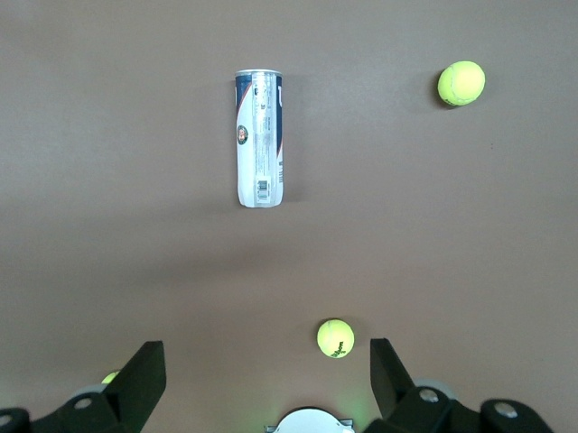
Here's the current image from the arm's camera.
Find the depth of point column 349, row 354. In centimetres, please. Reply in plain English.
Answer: Looking through the camera, point column 349, row 354 is about 69cm away.
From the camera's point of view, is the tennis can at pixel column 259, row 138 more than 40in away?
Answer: nope
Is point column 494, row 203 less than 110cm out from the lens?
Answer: yep
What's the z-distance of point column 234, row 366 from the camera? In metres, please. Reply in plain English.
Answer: The camera sees point column 234, row 366 at a depth of 0.70m.
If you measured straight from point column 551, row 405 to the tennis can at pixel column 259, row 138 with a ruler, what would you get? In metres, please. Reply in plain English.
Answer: The real-world distance between point column 551, row 405 and the tennis can at pixel column 259, row 138 is approximately 0.79m.
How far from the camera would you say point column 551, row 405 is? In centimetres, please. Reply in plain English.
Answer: The camera is separated from point column 551, row 405 by 71cm.
